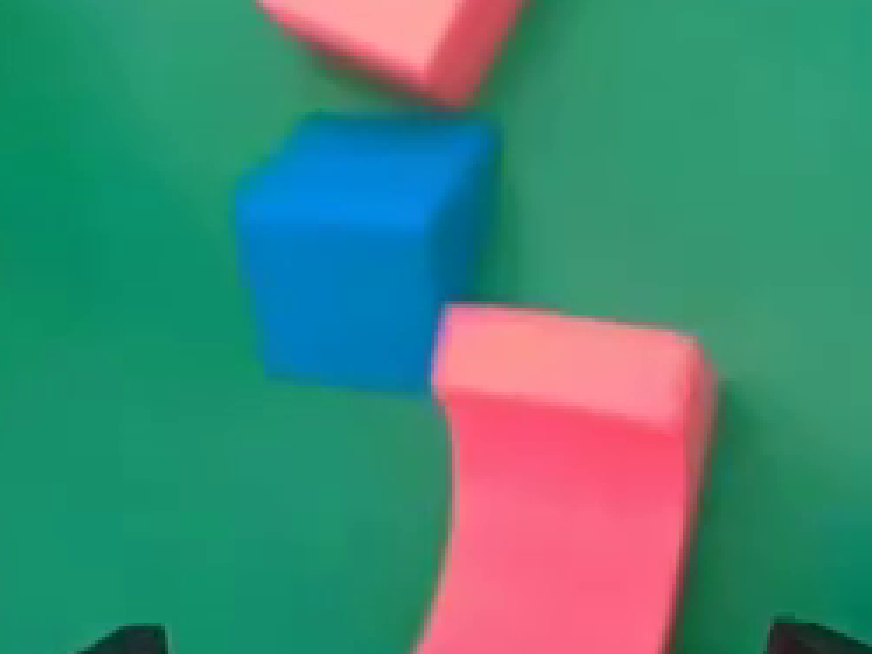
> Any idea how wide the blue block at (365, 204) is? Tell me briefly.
The blue block at (365, 204) measures 3.4 cm across.
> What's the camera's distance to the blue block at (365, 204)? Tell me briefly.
The depth of the blue block at (365, 204) is 15.6 cm.
